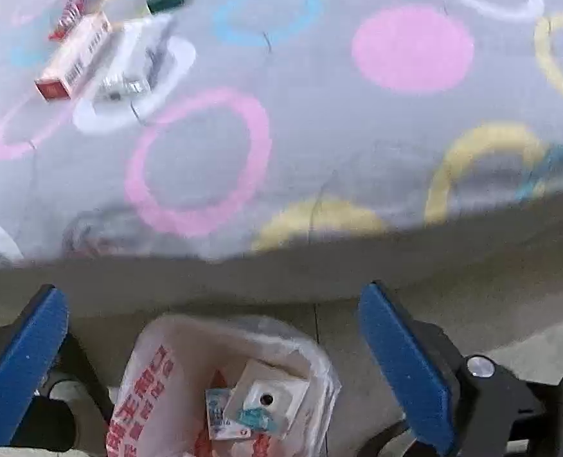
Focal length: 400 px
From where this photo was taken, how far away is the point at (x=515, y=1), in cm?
around 27.3cm

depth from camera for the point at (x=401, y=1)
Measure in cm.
around 28.8cm

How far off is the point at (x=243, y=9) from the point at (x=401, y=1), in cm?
around 14.2cm

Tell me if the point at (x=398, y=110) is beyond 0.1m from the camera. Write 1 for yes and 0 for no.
1

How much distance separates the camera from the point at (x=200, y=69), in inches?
around 11.1in

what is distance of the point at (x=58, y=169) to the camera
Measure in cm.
around 26.4cm

